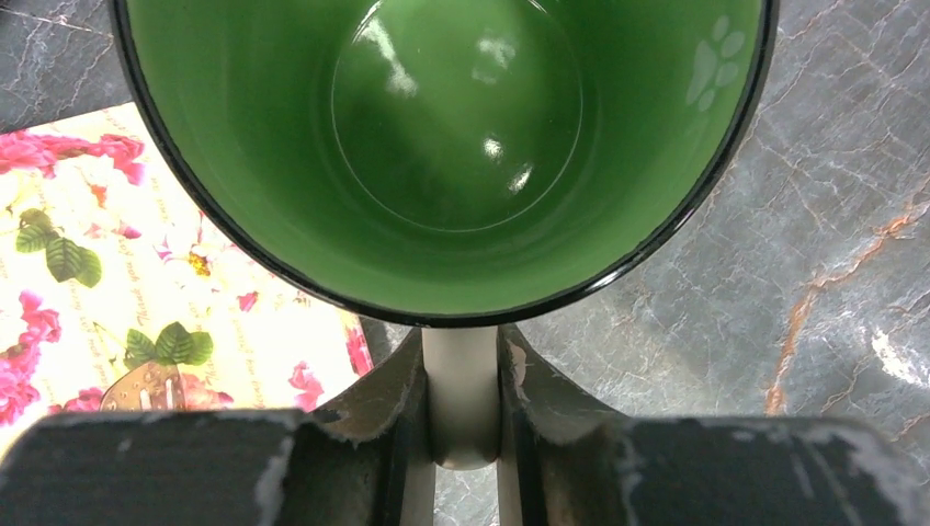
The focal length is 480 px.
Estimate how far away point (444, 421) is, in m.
0.107
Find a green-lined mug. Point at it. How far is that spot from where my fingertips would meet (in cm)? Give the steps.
Where the fingertips would meet: at (466, 323), depth: about 14.9 cm
Green-lined mug: at (450, 153), depth: about 16.9 cm
Ahead = object depth - fingertip depth = 16.9 - 14.9 = 2.0 cm
Right of the fingertips: about -0.6 cm
Down from the fingertips: about -5.8 cm
Distance = sqrt(ahead^2 + right^2 + down^2) = sqrt(2.0^2 + (-0.6)^2 + (-5.8)^2) = 6.2 cm
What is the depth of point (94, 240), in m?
0.181
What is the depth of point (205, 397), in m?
0.192
